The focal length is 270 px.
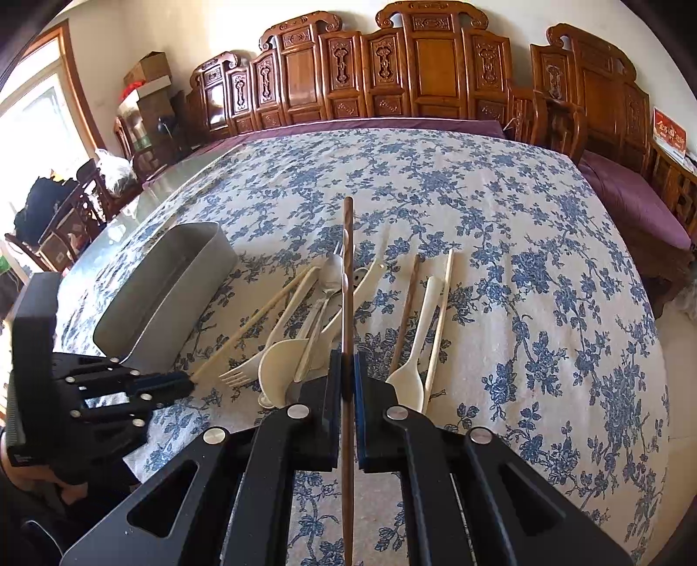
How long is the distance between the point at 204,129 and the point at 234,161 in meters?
1.413

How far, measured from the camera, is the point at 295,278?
0.934ft

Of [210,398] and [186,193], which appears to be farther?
[186,193]

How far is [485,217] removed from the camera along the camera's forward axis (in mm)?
304

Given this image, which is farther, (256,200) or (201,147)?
(201,147)

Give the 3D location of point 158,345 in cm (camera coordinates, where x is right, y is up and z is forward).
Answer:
(-19.0, -5.2, 21.8)

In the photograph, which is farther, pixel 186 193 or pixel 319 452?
pixel 186 193

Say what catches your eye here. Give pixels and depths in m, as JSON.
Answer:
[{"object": "dark chopstick", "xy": [347, 278], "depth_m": 0.157}]

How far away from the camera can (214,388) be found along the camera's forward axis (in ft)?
0.708

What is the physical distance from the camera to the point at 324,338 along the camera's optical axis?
0.730 ft

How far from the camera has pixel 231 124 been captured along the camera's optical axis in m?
1.410

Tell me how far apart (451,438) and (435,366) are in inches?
5.07

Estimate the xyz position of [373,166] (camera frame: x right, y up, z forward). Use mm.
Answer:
(48, 229, 441)

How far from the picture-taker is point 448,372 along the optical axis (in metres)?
0.193

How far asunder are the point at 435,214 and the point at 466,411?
24.4 cm

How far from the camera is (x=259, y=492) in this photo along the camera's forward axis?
48 millimetres

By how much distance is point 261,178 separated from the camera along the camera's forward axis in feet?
1.636

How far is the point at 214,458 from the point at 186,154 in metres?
2.115
